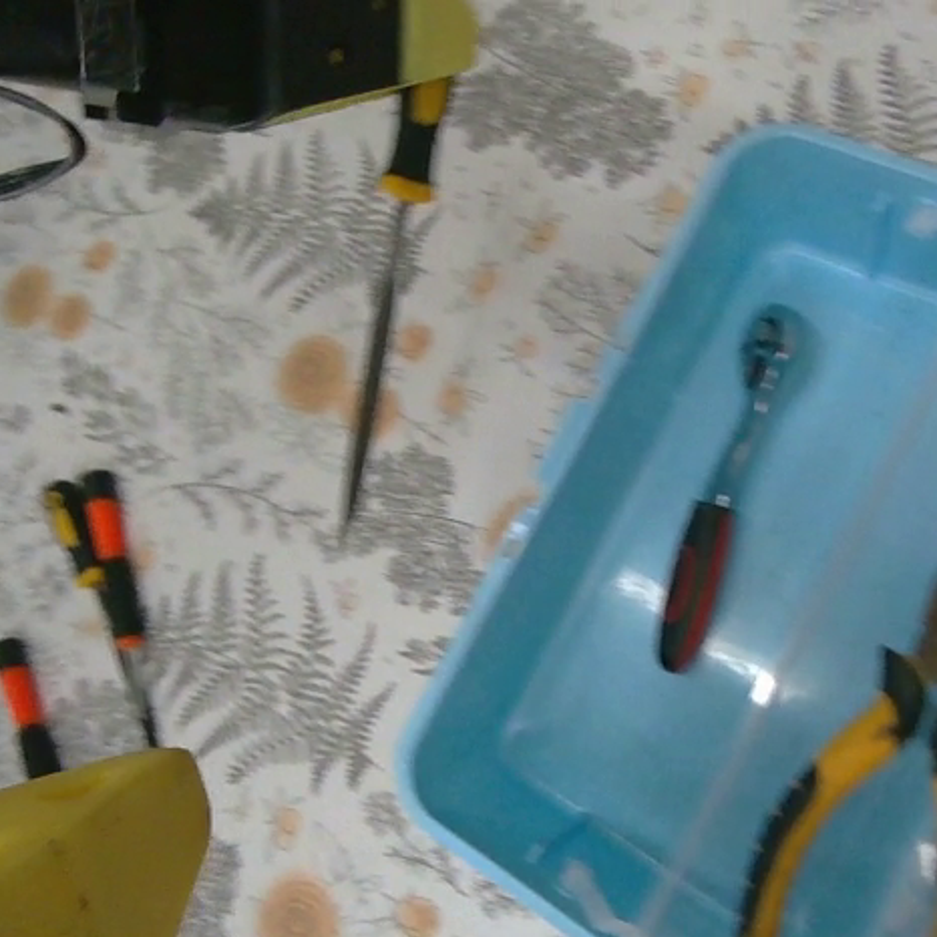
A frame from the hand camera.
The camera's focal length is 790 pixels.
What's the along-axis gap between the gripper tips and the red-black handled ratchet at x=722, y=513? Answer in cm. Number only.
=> 19.6
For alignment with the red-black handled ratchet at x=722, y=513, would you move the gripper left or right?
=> right
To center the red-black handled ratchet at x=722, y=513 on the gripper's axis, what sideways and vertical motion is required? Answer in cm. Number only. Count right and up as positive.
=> 5.4, -6.6
